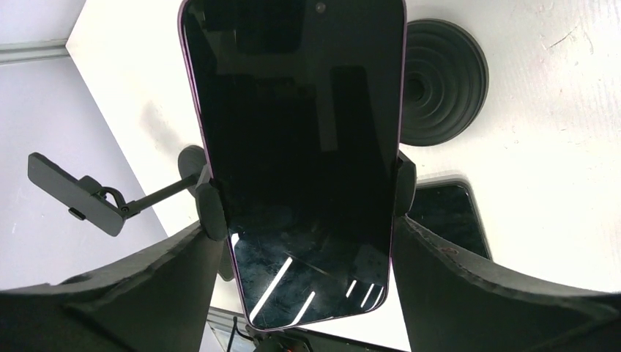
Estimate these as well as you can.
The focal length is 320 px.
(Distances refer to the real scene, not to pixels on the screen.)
- What's the as-the-crow-flies distance from the point at column 239, row 188 to the point at column 278, row 160? Roughly is fine. Don't use digits.
- Two centimetres
- What's the range from the camera to the point at column 274, row 125? Roughly is fine. Don't use digits.
- Eleven centimetres
- Of the point at column 544, row 257 and the point at column 239, row 188, which one is farther from the camera?
- The point at column 544, row 257
- Say the depth of the point at column 47, row 15. Roughly is fine. Don't use digits.
- Sixty-two centimetres
- Depth estimate for the point at column 500, row 64, please. Roughly is fine. Don't use digits.
- Twenty-six centimetres
